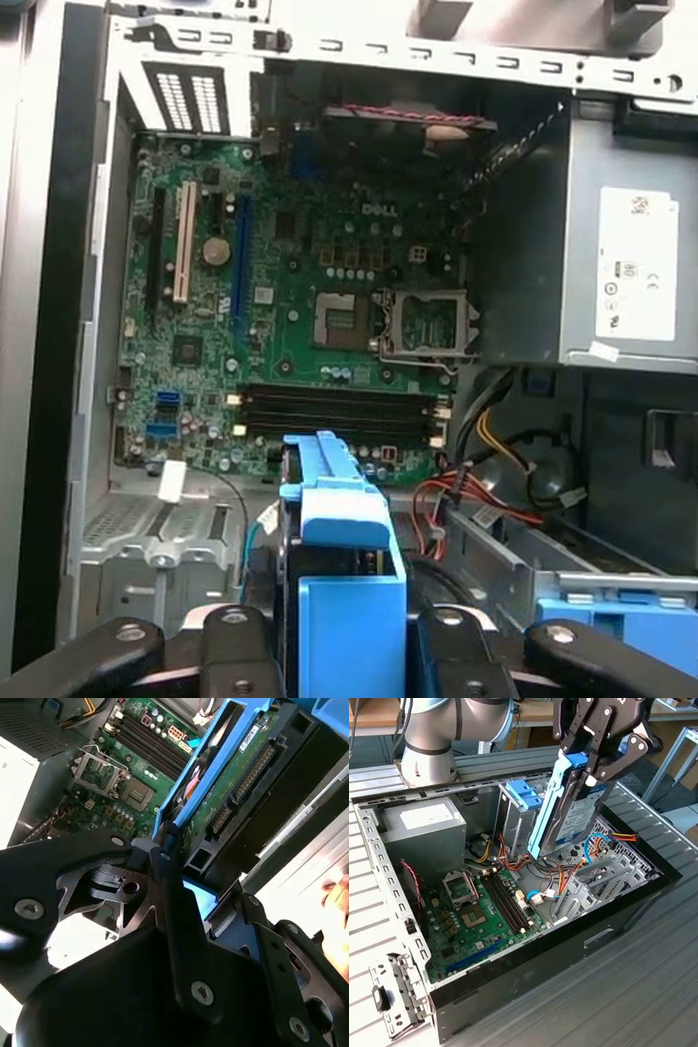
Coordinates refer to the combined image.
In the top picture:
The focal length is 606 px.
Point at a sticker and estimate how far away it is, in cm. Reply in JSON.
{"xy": [639, 266], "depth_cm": 31.2}
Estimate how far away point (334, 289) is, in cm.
44.4
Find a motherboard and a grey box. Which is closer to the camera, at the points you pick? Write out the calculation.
Motherboard: at (263, 305), depth ≈ 44.1 cm
Grey box: at (581, 243), depth ≈ 31.0 cm
Depths: 31.0 < 44.1
Answer: grey box
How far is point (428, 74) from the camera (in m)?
0.296
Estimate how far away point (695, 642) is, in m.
0.296
